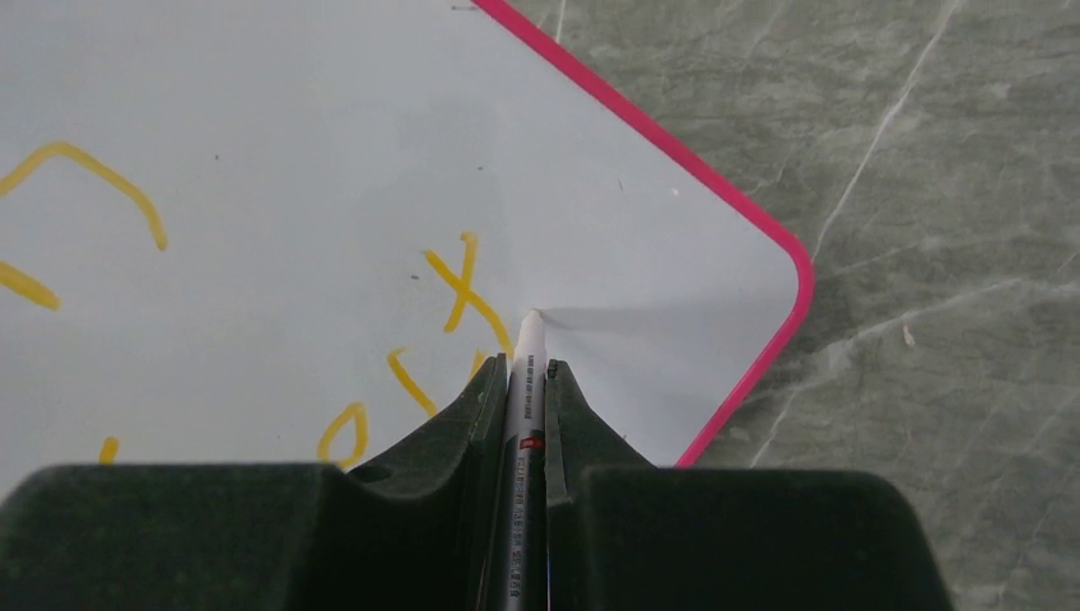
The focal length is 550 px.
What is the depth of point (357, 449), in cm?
19.1
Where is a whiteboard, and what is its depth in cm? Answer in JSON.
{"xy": [271, 153], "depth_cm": 15.8}
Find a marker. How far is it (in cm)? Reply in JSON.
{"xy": [515, 582], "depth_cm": 7.6}
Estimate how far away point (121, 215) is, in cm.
15.6
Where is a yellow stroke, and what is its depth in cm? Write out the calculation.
Location: (354, 413)
Opposite edges: (328, 426), (367, 441)
Span in pixels = sqrt((367 - 328)^2 + (441 - 426)^2) = 42 px
True span ≈ 1.4 cm
Depth = focal length * true span / span in pixels = 550 * 1.4 / 42 = 18.3 cm
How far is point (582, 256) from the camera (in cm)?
18.3
